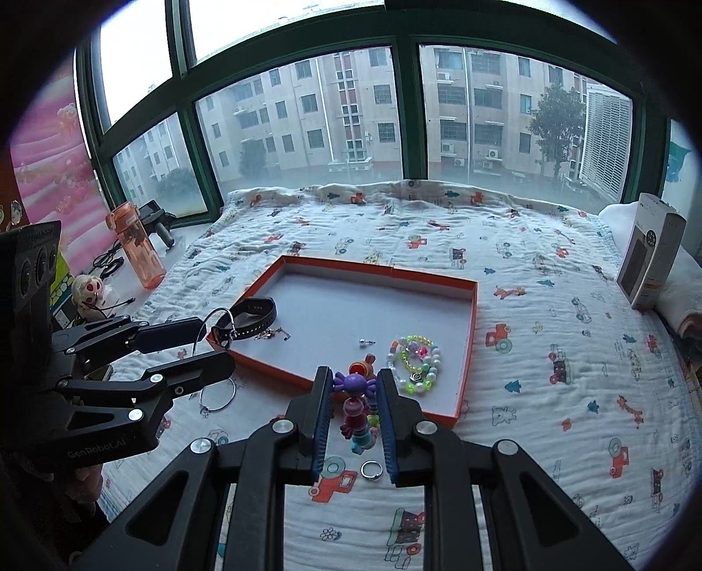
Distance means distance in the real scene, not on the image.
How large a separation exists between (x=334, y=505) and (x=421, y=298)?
10.67 inches

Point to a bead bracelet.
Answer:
[415,365]

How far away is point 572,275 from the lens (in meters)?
0.346

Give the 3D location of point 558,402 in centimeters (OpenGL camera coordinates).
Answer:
(21.8, -10.4, -21.0)

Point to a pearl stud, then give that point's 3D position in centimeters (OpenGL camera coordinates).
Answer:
(364,343), at (1.4, -4.5, -30.9)

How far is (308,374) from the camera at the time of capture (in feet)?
0.955

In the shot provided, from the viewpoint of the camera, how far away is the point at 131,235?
0.447 meters

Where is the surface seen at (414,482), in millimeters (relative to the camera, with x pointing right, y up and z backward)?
(18, -53, -66)

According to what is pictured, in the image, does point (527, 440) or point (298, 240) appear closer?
point (527, 440)

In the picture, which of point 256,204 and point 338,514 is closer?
point 338,514

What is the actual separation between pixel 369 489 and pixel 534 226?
0.552 meters

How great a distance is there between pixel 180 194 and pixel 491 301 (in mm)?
1013

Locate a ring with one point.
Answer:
[371,469]

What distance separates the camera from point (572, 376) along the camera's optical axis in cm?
22.5

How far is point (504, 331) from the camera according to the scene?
29.6 centimetres

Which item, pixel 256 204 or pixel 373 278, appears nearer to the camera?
pixel 373 278

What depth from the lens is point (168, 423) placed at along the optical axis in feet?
0.815

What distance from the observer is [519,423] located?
207mm

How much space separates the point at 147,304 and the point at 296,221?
1.256 feet

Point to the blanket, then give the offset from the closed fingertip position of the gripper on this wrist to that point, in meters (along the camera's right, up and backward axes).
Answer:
[549, 308], offset (0.276, 0.031, -0.178)

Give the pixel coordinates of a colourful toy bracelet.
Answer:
[358, 409]

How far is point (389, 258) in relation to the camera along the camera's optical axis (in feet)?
1.436
